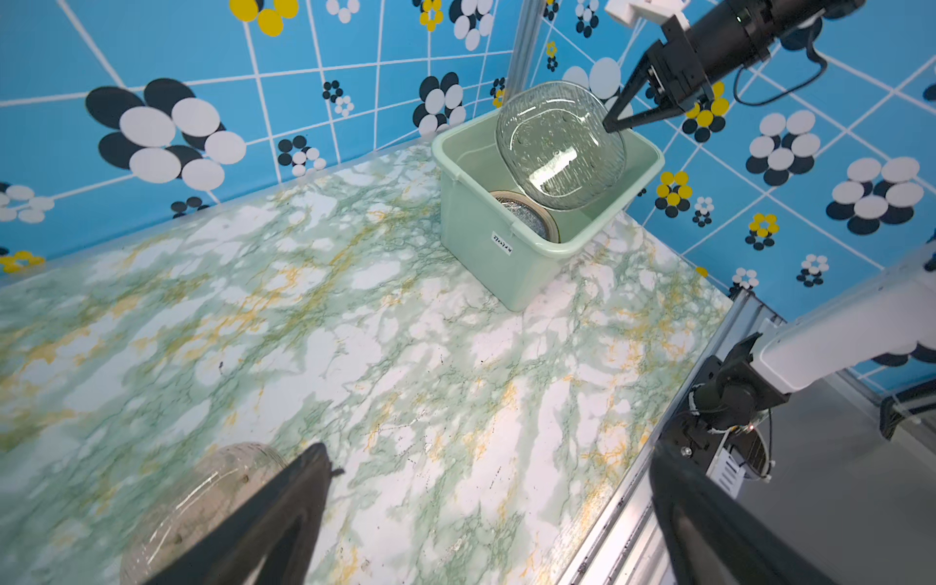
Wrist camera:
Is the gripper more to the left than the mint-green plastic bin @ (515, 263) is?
Yes.

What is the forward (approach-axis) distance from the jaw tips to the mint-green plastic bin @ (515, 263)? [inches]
14.3 inches.

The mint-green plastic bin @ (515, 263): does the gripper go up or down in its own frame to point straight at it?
Down.

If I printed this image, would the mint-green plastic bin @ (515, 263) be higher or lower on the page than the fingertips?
Higher.

